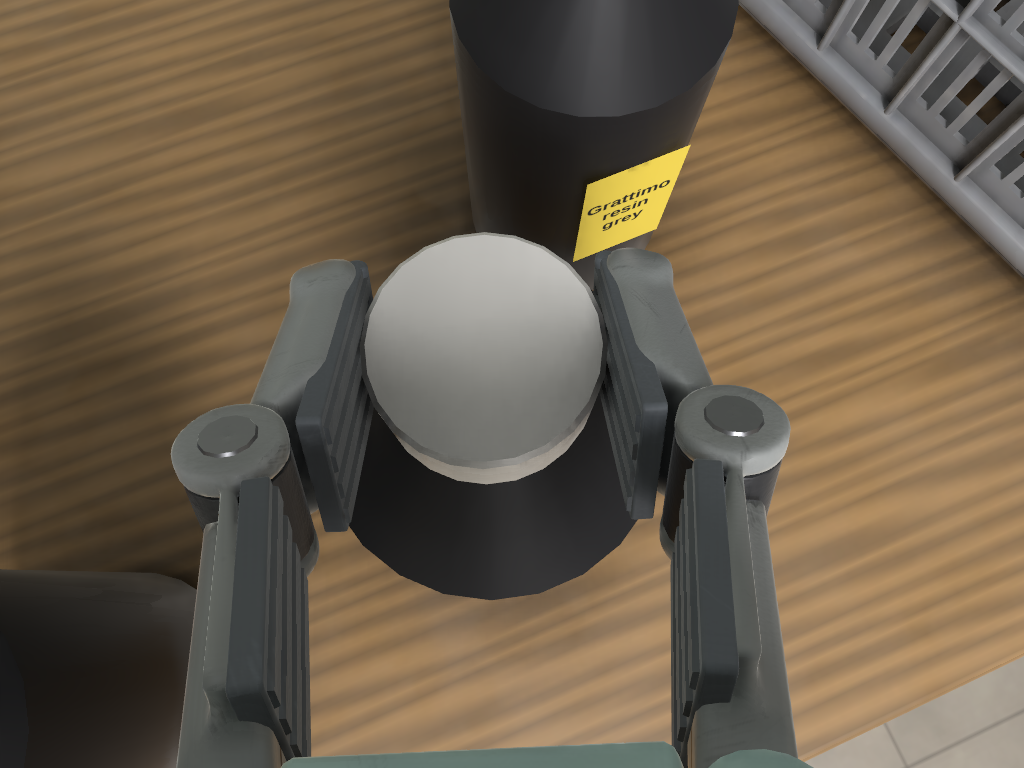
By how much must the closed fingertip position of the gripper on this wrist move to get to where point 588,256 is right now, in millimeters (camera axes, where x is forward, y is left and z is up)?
(168, -35, 45)

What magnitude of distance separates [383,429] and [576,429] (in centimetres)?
5.0

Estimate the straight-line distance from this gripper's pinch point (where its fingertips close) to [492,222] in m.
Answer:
0.179

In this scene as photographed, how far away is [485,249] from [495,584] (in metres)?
0.078

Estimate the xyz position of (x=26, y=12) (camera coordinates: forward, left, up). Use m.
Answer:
(0.386, 0.244, 0.187)

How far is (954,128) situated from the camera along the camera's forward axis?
0.326 meters

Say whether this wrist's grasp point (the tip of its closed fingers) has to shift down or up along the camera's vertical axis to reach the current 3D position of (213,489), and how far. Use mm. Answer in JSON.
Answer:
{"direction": "down", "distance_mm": 19}

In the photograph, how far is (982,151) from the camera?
1.035 ft

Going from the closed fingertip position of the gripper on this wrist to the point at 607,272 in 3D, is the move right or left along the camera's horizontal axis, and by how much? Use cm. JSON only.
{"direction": "right", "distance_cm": 2.1}

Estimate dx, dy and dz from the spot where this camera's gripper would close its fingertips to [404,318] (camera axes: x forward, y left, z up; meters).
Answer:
(-0.006, 0.013, 0.006)

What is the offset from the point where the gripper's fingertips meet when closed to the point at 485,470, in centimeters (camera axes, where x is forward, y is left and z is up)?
(-1.0, 0.0, -2.0)

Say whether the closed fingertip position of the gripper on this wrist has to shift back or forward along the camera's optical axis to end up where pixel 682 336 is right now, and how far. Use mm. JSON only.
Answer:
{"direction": "back", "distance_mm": 18}

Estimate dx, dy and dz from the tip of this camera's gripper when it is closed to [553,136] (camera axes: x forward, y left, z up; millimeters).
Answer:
(88, -17, 67)

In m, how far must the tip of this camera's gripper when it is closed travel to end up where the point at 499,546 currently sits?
0.049

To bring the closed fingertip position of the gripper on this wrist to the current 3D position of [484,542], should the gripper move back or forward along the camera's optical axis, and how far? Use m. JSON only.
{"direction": "forward", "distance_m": 0.027}

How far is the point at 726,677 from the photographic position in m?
0.076

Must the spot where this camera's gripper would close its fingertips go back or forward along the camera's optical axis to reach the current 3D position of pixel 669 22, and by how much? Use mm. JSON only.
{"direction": "forward", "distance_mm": 65}

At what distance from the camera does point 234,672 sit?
76 millimetres

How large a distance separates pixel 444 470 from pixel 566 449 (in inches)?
0.91

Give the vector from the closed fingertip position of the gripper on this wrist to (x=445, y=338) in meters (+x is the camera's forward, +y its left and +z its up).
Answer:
(-0.007, 0.006, 0.002)
